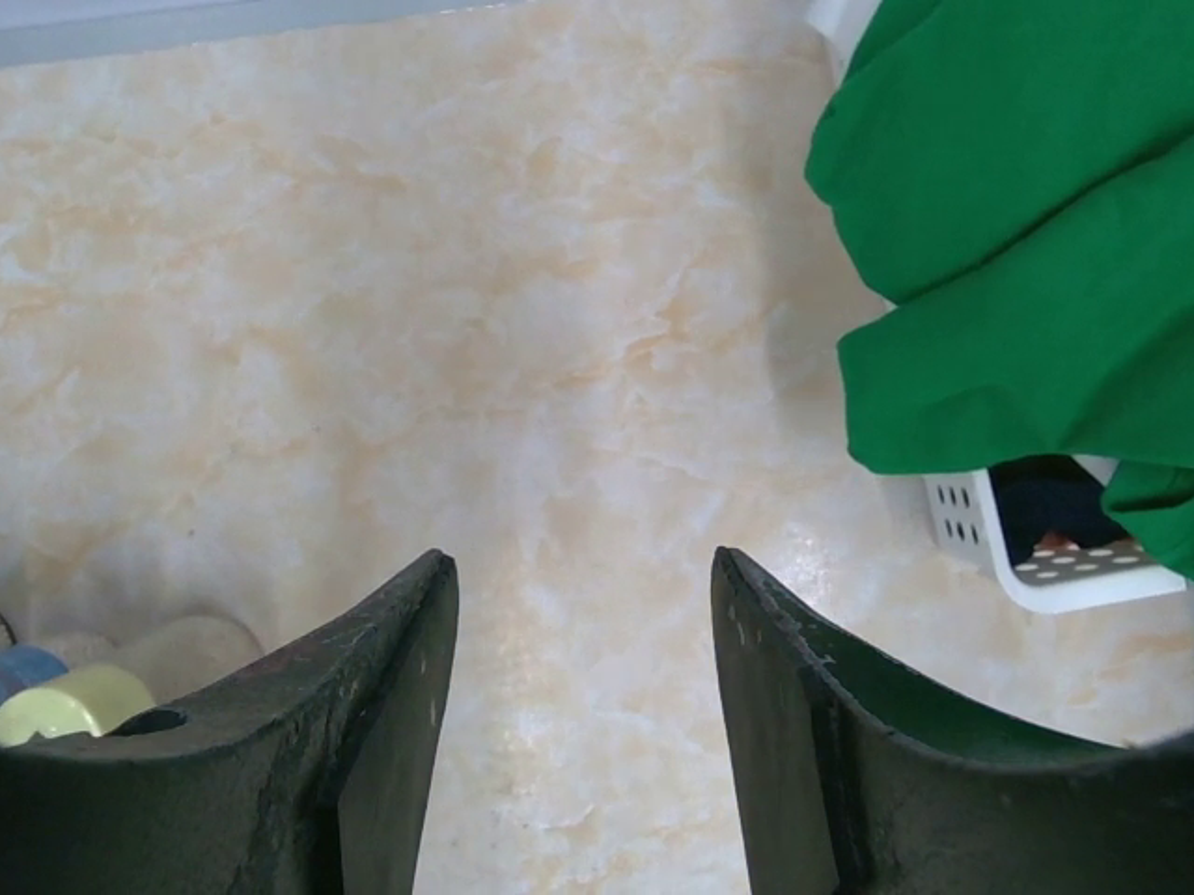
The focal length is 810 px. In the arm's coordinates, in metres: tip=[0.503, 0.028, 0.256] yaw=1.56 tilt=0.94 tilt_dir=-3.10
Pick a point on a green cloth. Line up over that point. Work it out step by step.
Green cloth: pixel (1101, 168)
Spot straight below the gripper: (625, 533)
Gap right in the picture ~ 0.151 m
Gap up in the picture ~ 0.116 m
Picture right, in the arm's axes = (cos(yaw), sin(yaw)) = (cos(1.56), sin(1.56)) = (0.011, 1.000)
Picture up, in the arm's axes = (-sin(yaw), cos(yaw)) = (-1.000, 0.011)
Move = gap right * picture right + gap up * picture up = 0.151 * (0.011, 1.000) + 0.116 * (-1.000, 0.011) = (-0.114, 0.152) m
New position = tip + move = (0.503, 0.028) + (-0.114, 0.152) = (0.389, 0.180) m
Length of the move = sqrt((-0.114)**2 + 0.152**2) = 0.190 m
Lined up already (within 0.02 m)? 0.190 >= 0.02, so no
